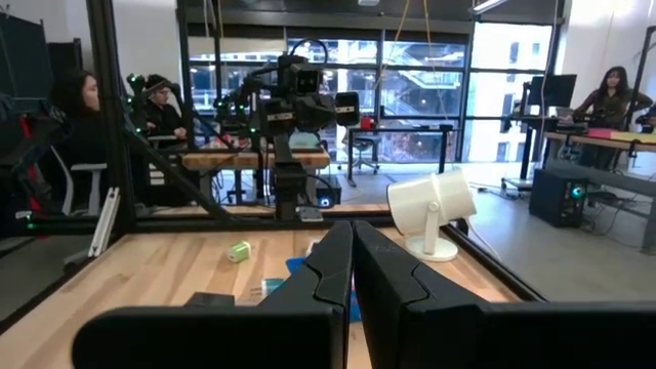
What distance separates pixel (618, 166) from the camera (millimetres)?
3116 mm, roughly.
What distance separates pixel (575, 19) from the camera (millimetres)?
3806 mm, roughly.
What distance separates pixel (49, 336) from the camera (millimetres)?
416 mm, roughly.
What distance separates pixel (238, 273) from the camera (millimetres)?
582 mm, roughly.
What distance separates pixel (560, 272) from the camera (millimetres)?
2217 mm, roughly.
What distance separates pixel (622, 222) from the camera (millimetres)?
2891 mm, roughly.
